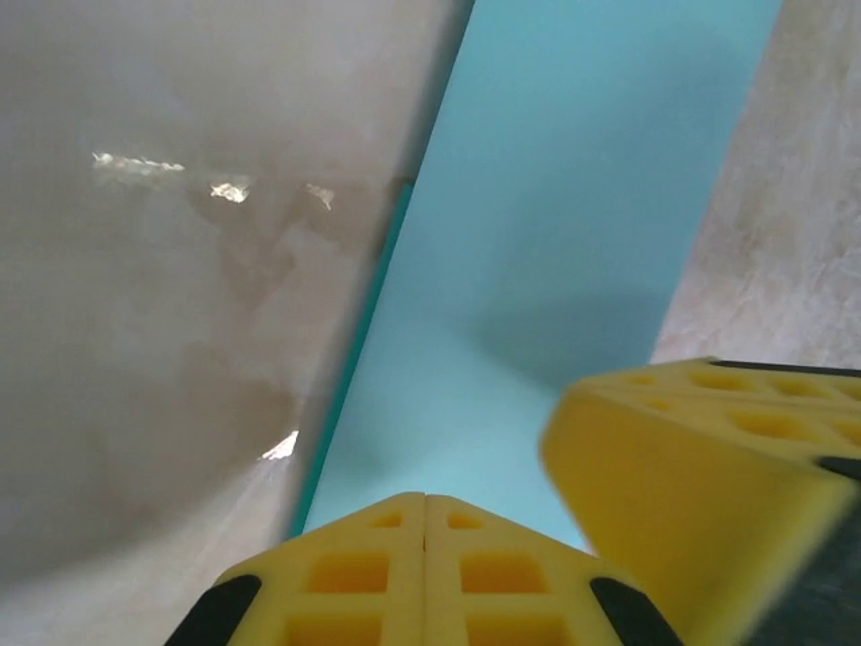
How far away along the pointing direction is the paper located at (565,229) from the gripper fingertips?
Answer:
4.9 cm
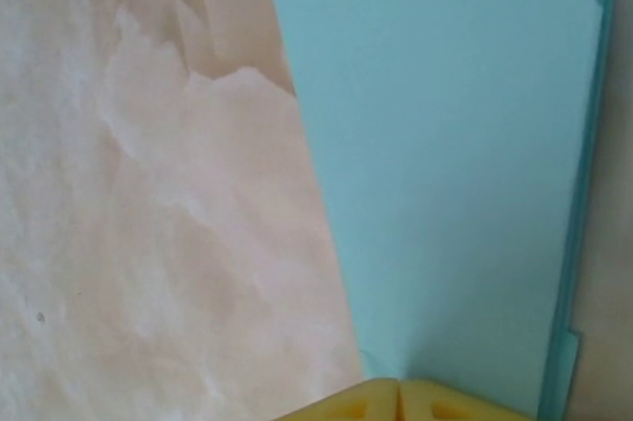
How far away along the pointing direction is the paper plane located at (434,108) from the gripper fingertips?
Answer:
0.9 cm
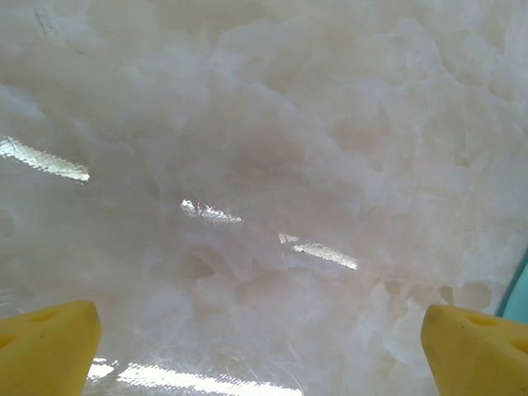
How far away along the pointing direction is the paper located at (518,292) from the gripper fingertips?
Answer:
7.9 cm
